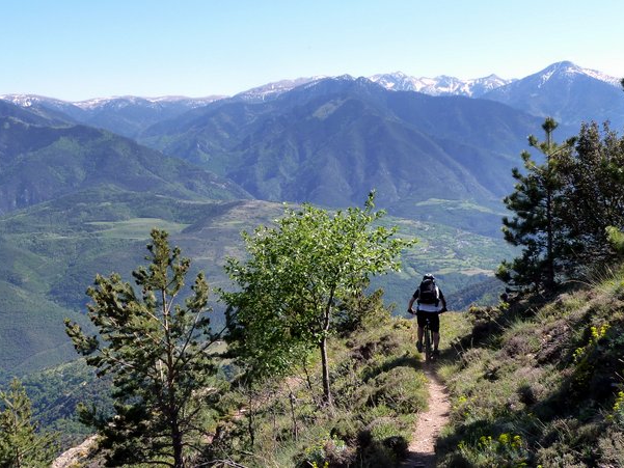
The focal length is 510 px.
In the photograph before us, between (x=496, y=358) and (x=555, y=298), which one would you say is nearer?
(x=496, y=358)

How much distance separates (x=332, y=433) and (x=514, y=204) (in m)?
17.3

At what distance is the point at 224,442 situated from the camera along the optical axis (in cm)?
1697

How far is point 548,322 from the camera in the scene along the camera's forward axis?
15228mm

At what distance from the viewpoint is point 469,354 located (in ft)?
53.8

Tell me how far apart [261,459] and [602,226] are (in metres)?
17.0

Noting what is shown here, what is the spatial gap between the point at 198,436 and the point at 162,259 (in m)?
7.27

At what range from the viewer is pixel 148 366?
16.5m

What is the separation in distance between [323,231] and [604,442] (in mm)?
9817

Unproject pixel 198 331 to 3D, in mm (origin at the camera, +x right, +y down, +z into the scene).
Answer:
(-4181, 3597, 18499)

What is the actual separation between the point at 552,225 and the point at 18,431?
1352 inches

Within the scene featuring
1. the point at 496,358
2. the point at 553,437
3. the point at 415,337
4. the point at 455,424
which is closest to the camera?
the point at 553,437

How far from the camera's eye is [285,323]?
626 inches

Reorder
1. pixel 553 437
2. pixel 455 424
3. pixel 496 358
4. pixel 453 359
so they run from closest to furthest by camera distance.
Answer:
pixel 553 437
pixel 455 424
pixel 496 358
pixel 453 359

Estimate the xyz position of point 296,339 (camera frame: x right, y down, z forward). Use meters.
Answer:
(-0.50, 3.36, 16.01)

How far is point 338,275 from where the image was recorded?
15.4 m

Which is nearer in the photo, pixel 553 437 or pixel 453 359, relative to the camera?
pixel 553 437

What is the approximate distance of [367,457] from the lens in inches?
390

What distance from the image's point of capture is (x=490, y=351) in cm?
1599

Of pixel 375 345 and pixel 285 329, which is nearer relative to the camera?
pixel 285 329

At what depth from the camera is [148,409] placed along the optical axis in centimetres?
1754

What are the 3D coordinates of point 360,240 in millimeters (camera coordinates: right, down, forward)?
(1502, 194, 15737)

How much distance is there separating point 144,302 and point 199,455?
213 inches
